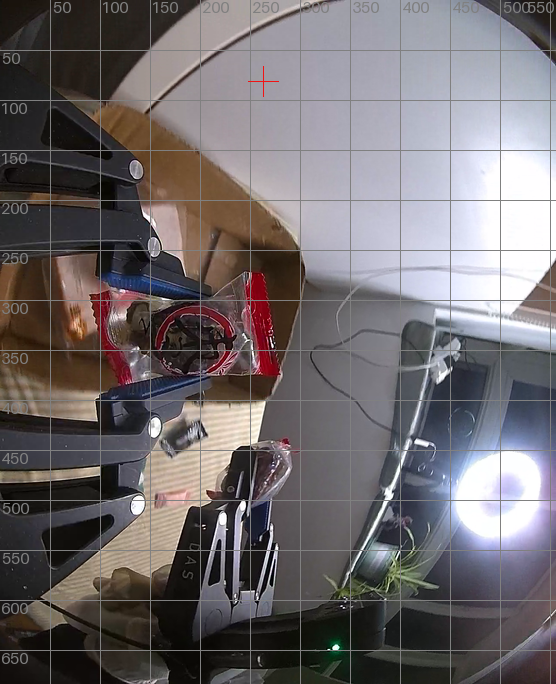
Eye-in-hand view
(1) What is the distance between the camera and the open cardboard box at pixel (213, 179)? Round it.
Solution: Approx. 7 inches
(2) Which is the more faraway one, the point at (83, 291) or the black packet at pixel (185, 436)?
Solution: The black packet at pixel (185, 436)
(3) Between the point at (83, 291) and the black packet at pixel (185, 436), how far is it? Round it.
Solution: Approx. 7 inches
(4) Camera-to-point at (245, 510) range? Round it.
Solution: Approx. 5 inches
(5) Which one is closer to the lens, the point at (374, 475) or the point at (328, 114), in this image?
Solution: The point at (328, 114)
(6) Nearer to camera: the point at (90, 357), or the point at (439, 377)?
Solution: The point at (90, 357)
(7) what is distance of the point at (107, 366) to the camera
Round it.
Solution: Approx. 7 inches
